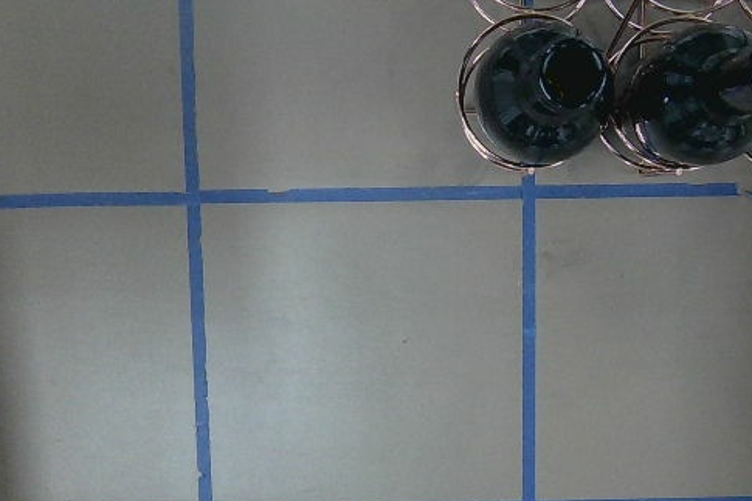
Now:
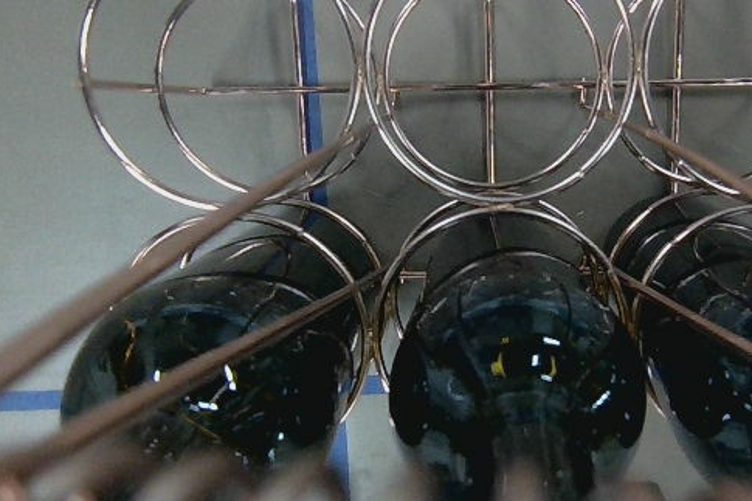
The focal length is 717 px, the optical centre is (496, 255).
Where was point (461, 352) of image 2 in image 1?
[691, 55]
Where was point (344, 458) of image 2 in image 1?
[533, 243]
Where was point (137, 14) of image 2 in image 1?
out of view
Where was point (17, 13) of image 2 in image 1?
out of view
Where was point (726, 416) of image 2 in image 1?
out of view
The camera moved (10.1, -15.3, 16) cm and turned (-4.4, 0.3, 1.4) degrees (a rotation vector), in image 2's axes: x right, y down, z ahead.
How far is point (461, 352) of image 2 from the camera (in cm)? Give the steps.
In image 1: (691, 55)
Lens distortion: small
With the camera's turn undone = (691, 55) rotated by (4.4, -0.3, -1.4) degrees = (686, -10)
Shift in y = -10 − 352 = -362 px
Pixels from centre = -10 − 255 = -265 px
Depth = (focal length × move down − pixels from centre × move ahead) ÷ shift = (717 × (-15.3) − (-265) × 16) ÷ (-362) = (-10970.1 − (-4240)) ÷ (-362) = -6730.1 ÷ (-362) = 18.6 cm
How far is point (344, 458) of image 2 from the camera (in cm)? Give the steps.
In image 1: (533, 243)
Lens distortion: small
With the camera's turn undone = (533, 243) rotated by (4.4, -0.3, -1.4) degrees = (528, 187)
Shift in y = 187 − 458 = -271 px
Pixels from centre = 187 − 255 = -68 px
Depth = (focal length × move down − pixels from centre × move ahead) ÷ shift = (717 × (-15.3) − (-68) × 16) ÷ (-271) = (-10970.1 − (-1088)) ÷ (-271) = -9882.1 ÷ (-271) = 36.5 cm
